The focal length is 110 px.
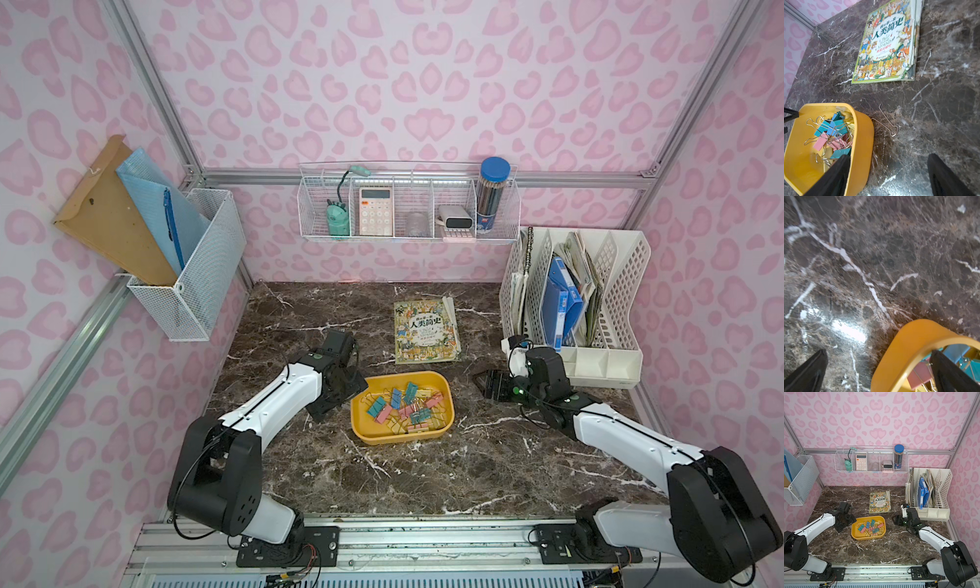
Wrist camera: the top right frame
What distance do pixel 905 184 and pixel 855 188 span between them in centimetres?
8.1

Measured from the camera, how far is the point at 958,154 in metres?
0.15

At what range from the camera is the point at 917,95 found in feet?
0.66

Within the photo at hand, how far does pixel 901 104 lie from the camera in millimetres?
216

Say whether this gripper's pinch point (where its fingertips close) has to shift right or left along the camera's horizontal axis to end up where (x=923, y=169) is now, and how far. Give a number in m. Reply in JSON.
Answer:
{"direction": "right", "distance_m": 0.059}

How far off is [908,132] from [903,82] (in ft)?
0.30

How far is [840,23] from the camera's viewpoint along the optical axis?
0.48 meters

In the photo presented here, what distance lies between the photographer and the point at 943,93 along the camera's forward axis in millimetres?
178

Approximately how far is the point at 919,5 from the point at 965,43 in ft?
0.42

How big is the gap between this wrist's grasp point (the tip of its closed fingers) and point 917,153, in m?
0.10

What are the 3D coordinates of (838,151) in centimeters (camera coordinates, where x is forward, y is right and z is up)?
(25.1, -9.7, -11.1)

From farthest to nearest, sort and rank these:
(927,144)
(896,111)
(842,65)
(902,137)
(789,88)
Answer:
(789,88)
(842,65)
(896,111)
(902,137)
(927,144)

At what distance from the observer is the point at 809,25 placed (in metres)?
0.66

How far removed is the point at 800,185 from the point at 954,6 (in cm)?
45.8

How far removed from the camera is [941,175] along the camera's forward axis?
0.07 metres

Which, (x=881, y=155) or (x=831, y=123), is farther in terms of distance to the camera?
(x=831, y=123)

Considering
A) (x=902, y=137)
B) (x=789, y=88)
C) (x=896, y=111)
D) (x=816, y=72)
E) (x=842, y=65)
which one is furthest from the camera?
(x=789, y=88)

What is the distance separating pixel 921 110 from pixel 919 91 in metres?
0.03

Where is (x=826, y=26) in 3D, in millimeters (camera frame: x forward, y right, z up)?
(565, -275, 334)

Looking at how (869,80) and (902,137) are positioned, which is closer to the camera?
(902,137)

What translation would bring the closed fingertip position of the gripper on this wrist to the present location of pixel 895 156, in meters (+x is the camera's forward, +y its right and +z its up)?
(0.100, 0.019, -0.046)

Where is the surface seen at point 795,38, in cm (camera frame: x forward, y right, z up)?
(64.6, -48.5, 31.1)

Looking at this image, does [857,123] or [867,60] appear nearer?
[857,123]

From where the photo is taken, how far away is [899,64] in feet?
0.76

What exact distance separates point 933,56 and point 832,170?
219 mm

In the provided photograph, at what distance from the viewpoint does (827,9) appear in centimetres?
55.4

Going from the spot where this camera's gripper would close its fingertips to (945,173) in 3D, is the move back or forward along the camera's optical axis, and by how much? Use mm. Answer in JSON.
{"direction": "back", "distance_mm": 26}
